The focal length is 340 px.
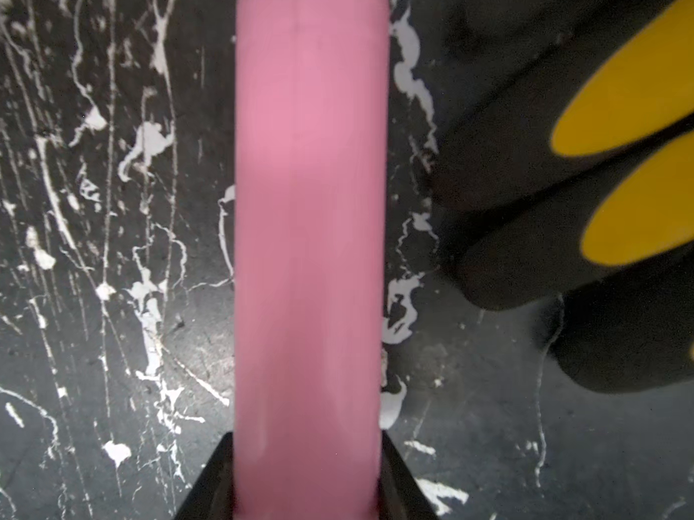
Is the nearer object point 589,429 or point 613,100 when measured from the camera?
point 613,100

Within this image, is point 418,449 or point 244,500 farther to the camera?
point 418,449

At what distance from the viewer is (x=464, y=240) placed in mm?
104

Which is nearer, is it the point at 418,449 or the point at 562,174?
the point at 562,174

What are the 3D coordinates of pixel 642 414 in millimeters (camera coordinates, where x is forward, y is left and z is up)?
(117, -91, -45)

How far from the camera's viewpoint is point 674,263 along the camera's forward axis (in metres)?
0.094

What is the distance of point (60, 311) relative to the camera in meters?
0.108

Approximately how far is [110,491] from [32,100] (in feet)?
0.455

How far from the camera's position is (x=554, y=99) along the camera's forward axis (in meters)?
0.077

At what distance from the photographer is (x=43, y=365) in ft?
0.371

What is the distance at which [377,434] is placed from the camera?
0.245 feet

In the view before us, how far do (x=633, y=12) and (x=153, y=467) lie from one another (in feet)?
0.620

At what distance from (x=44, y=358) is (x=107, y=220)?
59 millimetres

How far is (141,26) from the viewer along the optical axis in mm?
89

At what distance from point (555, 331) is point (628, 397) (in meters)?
0.031

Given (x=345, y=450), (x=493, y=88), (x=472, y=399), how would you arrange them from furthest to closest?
(x=472, y=399) > (x=493, y=88) > (x=345, y=450)

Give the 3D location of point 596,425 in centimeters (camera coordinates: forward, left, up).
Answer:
(11.8, -7.9, -4.9)

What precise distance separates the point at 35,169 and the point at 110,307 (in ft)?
0.158

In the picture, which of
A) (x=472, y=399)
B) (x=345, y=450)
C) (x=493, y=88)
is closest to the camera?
(x=345, y=450)

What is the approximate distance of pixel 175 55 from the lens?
3.59 inches

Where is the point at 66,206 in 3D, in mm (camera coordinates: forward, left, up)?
(100, 93, 16)

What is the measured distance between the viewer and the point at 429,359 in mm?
113

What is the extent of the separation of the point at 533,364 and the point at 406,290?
46 millimetres
